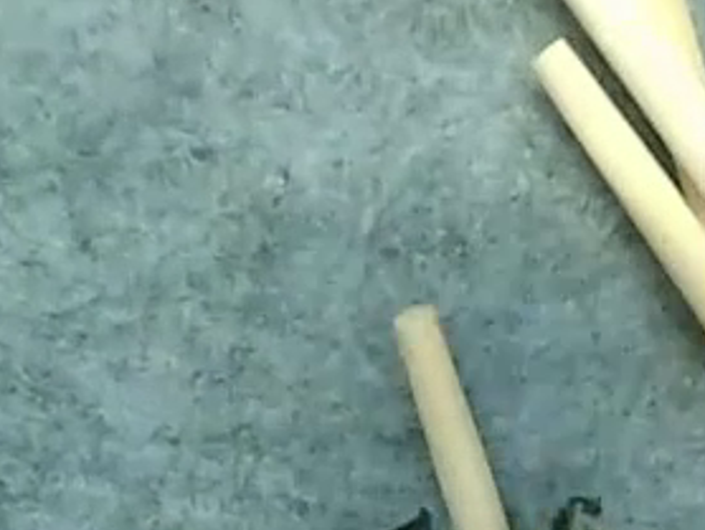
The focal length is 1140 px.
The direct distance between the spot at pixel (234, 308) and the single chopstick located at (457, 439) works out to 28 mm.
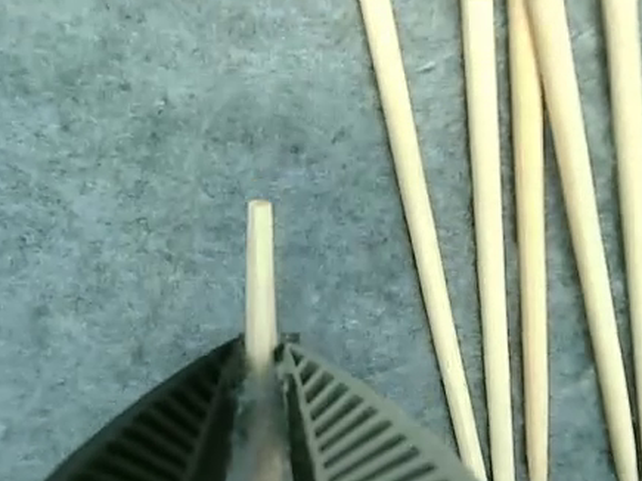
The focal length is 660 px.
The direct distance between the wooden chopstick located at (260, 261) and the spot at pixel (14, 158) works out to 59 mm.
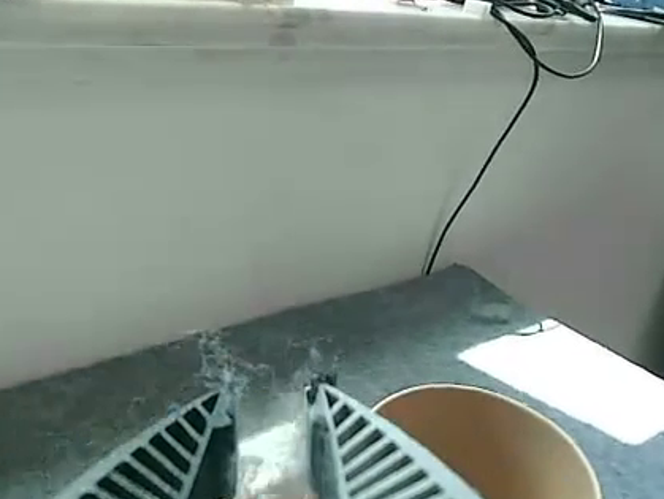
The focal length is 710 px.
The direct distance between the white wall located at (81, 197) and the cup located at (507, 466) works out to 334 mm.
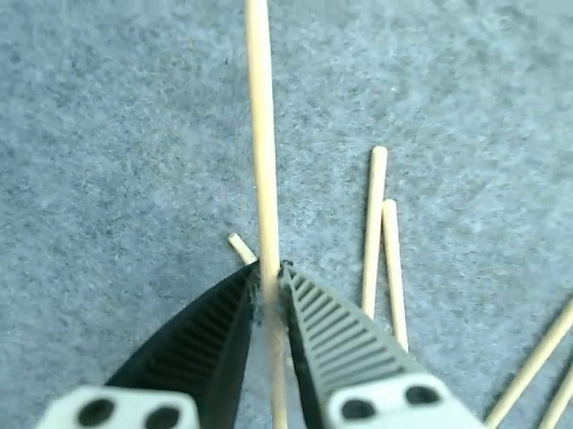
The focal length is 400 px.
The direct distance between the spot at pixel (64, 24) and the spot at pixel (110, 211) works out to 69 mm.
